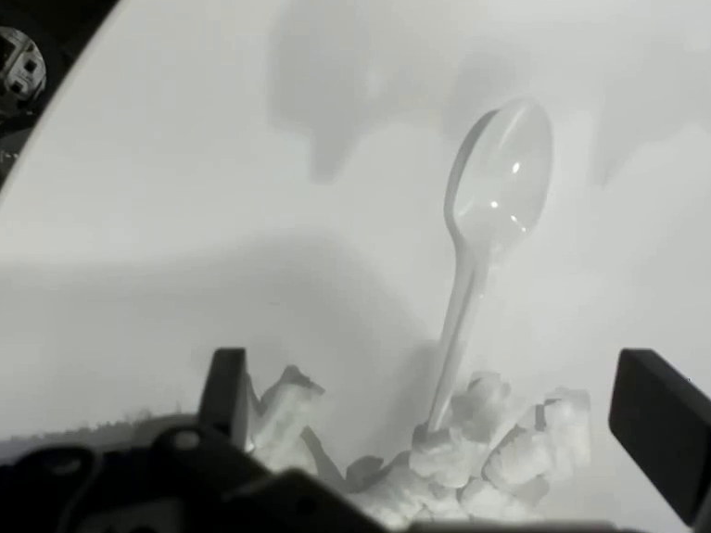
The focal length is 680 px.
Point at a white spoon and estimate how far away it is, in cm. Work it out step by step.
Pixel: (499, 182)
Edges: (437, 428), (519, 99)
Apparent size = √((519 - 437)² + (428 - 99)²) = 339 px
Real size ≈ 12.1 cm
Depth = focal length · real size / apparent size = 680 · 12.1 / 339 = 24.3 cm
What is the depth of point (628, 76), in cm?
22.7
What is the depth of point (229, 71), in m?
0.224
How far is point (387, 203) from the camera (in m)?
0.235
